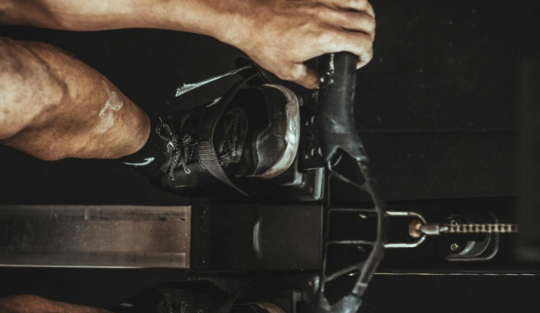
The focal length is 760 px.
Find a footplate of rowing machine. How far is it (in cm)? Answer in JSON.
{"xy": [303, 162], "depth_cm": 97.9}
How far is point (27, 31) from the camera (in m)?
1.184
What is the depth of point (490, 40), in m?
1.225
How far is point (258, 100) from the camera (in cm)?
97.1
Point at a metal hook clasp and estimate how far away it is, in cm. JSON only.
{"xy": [410, 243], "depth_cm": 83.7}
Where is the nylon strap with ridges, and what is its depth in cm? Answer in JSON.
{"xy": [209, 131], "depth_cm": 94.1}
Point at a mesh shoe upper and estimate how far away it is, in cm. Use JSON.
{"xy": [235, 138], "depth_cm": 97.6}
